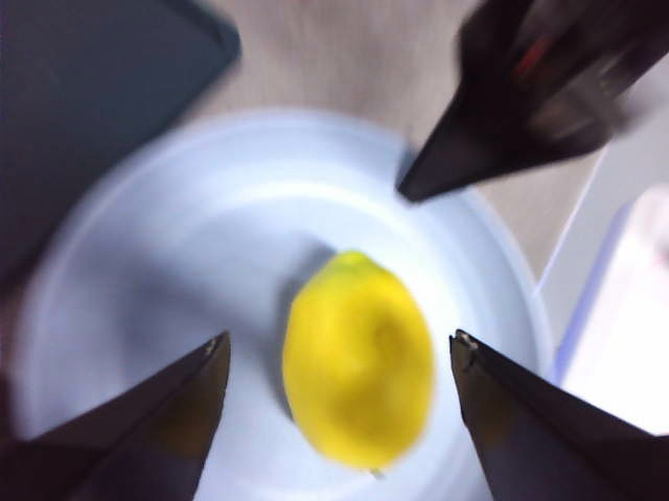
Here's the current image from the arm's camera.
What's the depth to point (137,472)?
8.2 centimeters or so.

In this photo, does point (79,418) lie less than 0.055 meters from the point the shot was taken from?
No

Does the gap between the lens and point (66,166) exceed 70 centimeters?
No

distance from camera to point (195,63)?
31.1 centimeters or so.

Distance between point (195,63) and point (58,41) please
Just about 8.4 centimeters.

